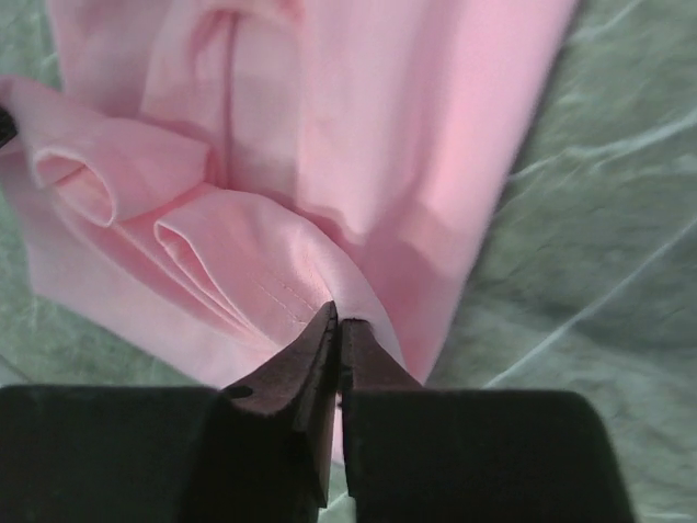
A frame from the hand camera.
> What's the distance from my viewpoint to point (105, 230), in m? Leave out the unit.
0.209
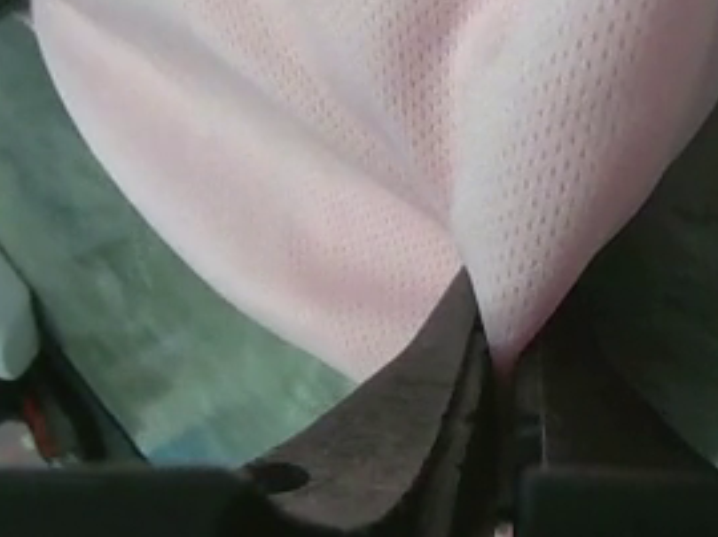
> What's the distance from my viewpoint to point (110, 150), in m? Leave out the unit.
0.216
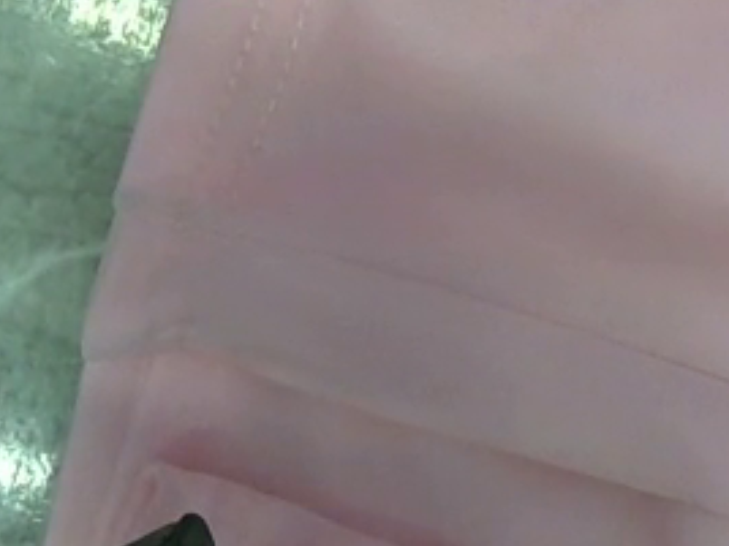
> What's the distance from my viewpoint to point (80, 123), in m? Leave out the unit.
0.190
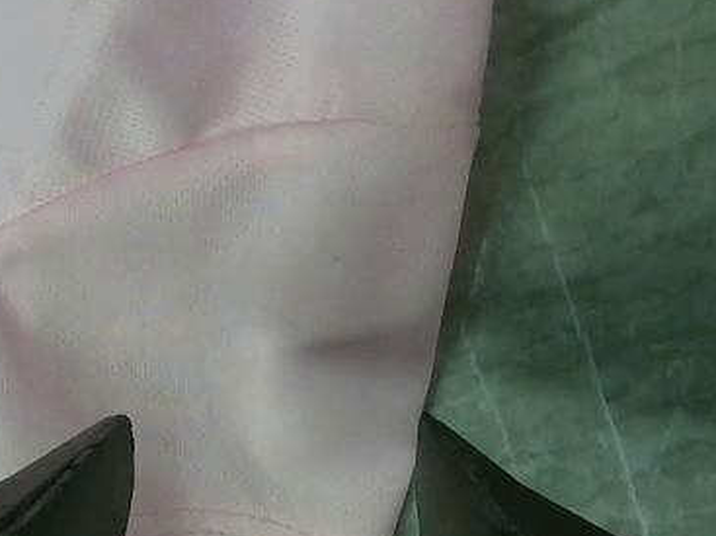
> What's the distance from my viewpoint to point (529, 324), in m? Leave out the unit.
0.158
